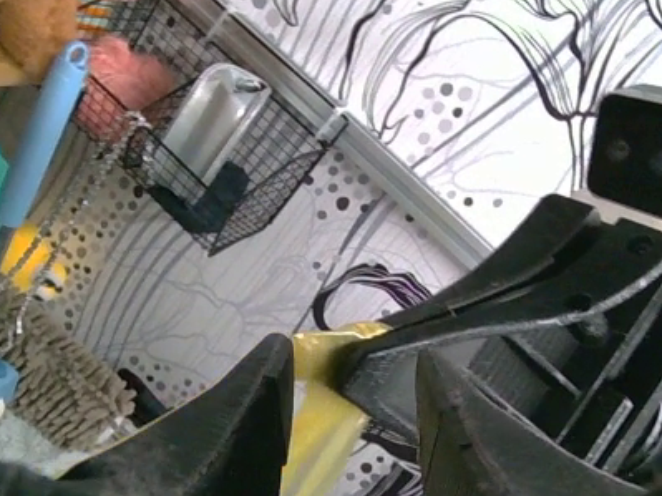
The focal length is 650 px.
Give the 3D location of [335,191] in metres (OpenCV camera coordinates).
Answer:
(0.006, -0.062, 0.727)

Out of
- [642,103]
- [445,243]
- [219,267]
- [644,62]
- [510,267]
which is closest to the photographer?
[510,267]

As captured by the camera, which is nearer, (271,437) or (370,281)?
(271,437)

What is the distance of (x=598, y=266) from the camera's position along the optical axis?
0.635ft

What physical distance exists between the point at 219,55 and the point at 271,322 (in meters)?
0.312

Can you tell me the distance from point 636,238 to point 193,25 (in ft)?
1.990

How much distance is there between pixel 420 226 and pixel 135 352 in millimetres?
433

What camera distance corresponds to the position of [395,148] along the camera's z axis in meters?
0.691

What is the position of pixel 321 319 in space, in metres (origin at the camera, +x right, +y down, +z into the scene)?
(-0.011, 0.086, 0.771)

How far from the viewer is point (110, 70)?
2.070ft

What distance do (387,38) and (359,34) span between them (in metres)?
0.031

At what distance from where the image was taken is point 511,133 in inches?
25.51

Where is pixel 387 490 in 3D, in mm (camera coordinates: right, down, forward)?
(71, 305, 793)

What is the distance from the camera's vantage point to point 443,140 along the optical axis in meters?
0.672

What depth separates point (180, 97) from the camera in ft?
2.007

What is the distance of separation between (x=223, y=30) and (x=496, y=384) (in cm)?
59.8

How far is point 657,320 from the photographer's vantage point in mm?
205

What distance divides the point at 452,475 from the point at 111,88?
603 mm

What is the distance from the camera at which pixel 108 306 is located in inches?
34.38

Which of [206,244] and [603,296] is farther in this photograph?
[206,244]

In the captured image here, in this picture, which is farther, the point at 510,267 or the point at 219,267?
the point at 219,267

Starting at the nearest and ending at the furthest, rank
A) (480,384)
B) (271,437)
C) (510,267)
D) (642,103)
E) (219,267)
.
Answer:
(271,437) < (480,384) < (510,267) < (642,103) < (219,267)

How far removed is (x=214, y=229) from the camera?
62.9 cm
